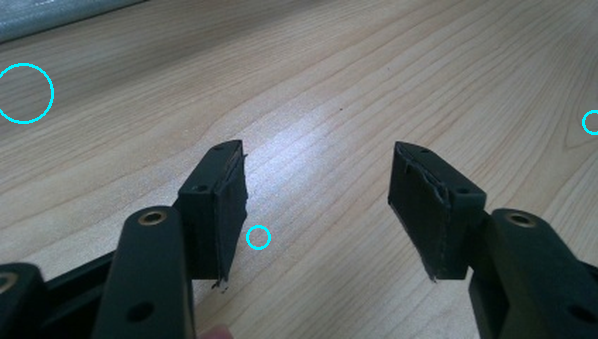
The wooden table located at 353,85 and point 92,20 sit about 136 millimetres from each other.
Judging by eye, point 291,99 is 156 millimetres from the camera.
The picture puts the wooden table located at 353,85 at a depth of 170 millimetres.
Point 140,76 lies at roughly 142 millimetres from the camera.
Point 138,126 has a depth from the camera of 131 millimetres.
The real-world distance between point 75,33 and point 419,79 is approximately 183 millimetres.
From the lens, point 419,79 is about 184 millimetres away.
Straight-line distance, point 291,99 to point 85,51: 98 millimetres.
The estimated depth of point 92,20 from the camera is 148 millimetres.
